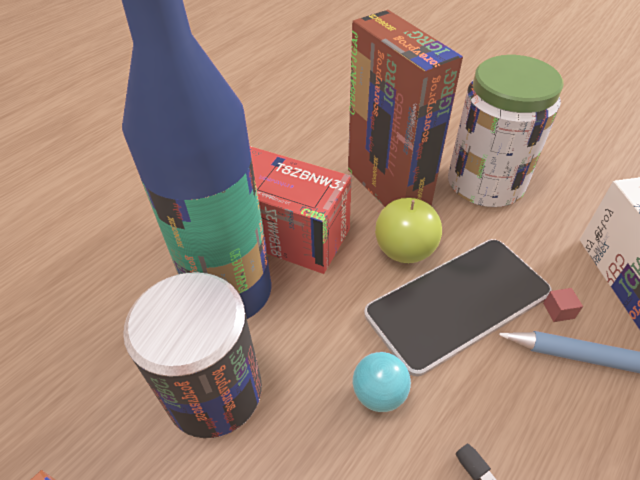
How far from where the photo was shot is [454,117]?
0.619m

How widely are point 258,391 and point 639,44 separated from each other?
0.741m

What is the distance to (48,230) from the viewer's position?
50.6cm

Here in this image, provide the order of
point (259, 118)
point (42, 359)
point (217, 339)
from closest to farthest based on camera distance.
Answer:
point (217, 339)
point (42, 359)
point (259, 118)

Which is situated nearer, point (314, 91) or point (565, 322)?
point (565, 322)

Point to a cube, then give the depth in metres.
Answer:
[562,305], 0.412 metres

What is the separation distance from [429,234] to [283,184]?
0.443ft

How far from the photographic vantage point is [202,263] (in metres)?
0.365

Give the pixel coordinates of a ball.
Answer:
(381, 382)

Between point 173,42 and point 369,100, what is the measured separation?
0.761 ft

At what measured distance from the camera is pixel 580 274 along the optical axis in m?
0.456

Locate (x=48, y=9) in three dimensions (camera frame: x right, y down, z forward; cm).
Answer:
(-46.0, -39.0, 84.1)

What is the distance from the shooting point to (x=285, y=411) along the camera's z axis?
37.8cm

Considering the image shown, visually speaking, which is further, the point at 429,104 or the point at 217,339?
the point at 429,104

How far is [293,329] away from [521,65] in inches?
12.33

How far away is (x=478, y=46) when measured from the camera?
732 millimetres

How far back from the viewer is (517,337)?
1.318 ft

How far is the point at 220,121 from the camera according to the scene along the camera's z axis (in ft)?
0.960

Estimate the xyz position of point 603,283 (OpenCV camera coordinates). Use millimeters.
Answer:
(256, 39, 449)
